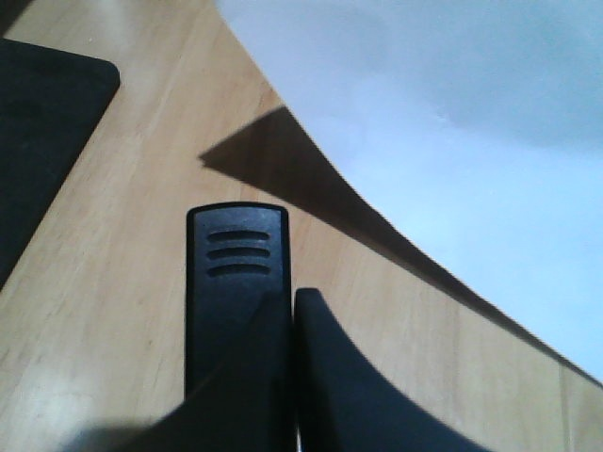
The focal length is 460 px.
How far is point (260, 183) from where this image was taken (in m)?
0.26

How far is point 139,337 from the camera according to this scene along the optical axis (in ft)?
0.70

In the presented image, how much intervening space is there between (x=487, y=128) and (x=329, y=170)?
0.09 meters

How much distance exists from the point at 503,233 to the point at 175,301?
168mm

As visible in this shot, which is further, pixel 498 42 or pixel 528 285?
pixel 528 285

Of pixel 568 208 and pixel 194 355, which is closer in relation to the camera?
pixel 194 355

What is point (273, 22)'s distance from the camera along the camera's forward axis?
18.3cm

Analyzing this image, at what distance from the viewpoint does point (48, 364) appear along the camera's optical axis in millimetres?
207

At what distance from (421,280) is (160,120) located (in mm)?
176

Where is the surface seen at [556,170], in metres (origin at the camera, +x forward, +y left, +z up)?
(0.212, -0.119, 0.017)

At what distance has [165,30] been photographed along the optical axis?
12.61 inches

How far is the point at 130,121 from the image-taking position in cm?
28.3

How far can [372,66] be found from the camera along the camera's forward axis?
0.20m

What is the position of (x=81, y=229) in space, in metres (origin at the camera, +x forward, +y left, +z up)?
(0.247, 0.109, -0.011)

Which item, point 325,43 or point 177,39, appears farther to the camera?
point 177,39

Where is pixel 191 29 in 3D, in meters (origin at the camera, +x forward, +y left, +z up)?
(0.323, 0.068, 0.122)

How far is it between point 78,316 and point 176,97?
0.468 ft

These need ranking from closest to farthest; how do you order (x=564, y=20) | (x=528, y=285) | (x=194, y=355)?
(x=194, y=355) → (x=564, y=20) → (x=528, y=285)

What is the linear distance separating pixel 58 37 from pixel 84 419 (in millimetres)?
239

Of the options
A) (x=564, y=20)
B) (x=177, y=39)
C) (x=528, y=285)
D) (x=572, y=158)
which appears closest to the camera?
(x=564, y=20)

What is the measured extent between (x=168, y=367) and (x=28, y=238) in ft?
0.32

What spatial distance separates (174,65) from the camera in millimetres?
306

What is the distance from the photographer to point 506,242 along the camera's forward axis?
24.0 centimetres
